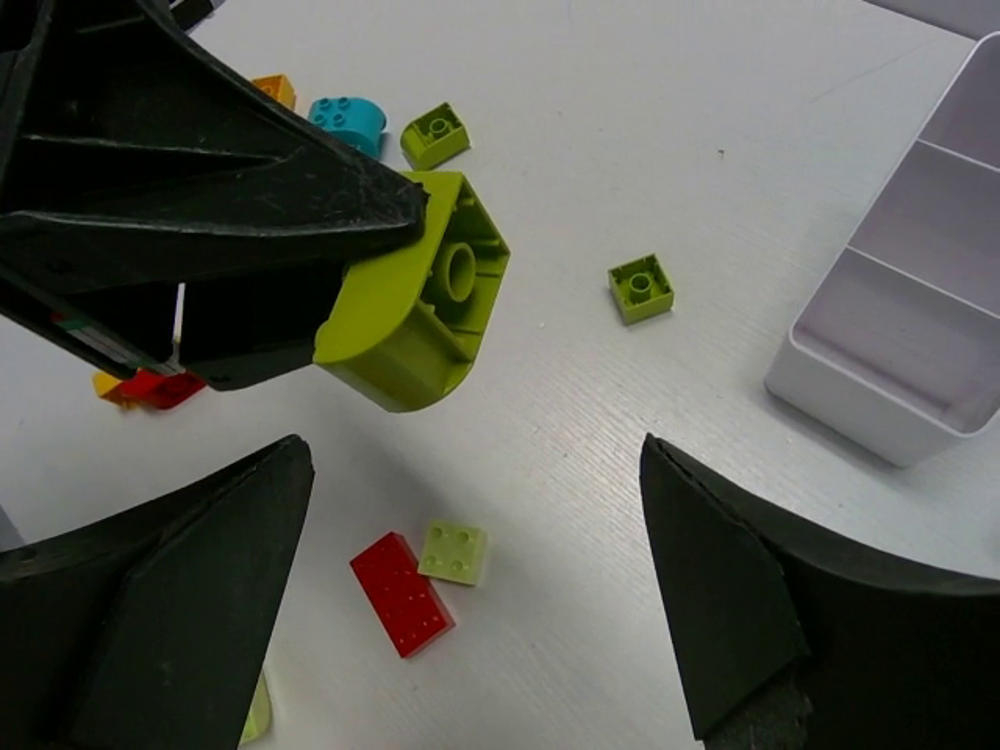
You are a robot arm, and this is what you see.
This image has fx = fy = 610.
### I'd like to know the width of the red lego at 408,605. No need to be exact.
3 centimeters.

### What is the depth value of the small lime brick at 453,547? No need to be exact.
35 centimeters.

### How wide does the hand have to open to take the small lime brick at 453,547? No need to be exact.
3 centimeters.

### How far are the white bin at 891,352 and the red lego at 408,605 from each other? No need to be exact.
30 centimeters.

